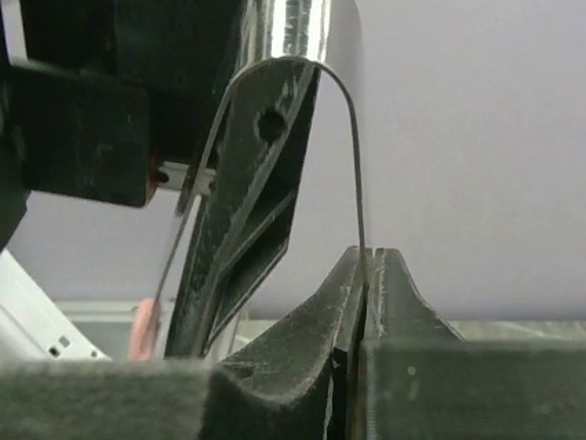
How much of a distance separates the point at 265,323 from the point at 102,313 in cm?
20.6

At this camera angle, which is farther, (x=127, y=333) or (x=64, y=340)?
(x=127, y=333)

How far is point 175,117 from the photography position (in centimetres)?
20.2

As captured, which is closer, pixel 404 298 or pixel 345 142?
pixel 404 298

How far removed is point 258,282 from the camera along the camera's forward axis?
0.211 m

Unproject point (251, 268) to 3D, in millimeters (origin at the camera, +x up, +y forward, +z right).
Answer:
(-16, 207, -13)

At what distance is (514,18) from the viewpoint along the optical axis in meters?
0.571

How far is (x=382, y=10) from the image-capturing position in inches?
23.00

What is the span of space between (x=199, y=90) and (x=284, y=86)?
3.8cm

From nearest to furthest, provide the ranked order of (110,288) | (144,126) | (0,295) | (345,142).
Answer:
(144,126) < (0,295) < (345,142) < (110,288)

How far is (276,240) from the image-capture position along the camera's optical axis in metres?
0.217

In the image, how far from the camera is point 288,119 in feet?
0.547

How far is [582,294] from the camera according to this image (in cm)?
74.9

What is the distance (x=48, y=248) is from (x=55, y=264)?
23 millimetres

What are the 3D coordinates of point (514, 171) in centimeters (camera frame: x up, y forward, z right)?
(5.5, 66.4, 25.8)

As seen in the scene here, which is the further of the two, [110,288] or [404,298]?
[110,288]

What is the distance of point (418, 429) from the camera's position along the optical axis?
1.28 inches

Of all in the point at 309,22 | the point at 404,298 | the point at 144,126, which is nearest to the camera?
the point at 404,298

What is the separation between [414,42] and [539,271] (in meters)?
0.345

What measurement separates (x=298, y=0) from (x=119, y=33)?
56mm

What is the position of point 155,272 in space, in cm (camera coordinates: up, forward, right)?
(-6.5, 80.5, -17.0)

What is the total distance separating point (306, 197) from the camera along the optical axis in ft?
2.328
